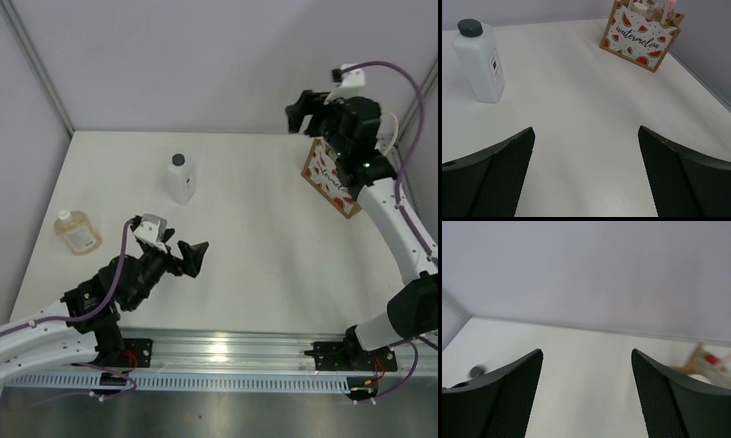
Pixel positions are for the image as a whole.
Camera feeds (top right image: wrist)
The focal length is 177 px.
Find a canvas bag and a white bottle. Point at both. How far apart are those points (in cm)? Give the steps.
Canvas bag: at (638, 38), depth ≈ 53.7 cm
White bottle: at (480, 63), depth ≈ 30.7 cm
Gap in the image plane ≈ 36.9 cm
Depth gap = 53.7 - 30.7 = 23.0 cm
Straight-line distance = sqrt(gap in the image plane^2 + depth gap^2) = sqrt(36.9^2 + 23.0^2) = 43.5 cm
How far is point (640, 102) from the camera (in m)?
0.497
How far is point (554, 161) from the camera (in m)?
0.356
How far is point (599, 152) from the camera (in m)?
0.387
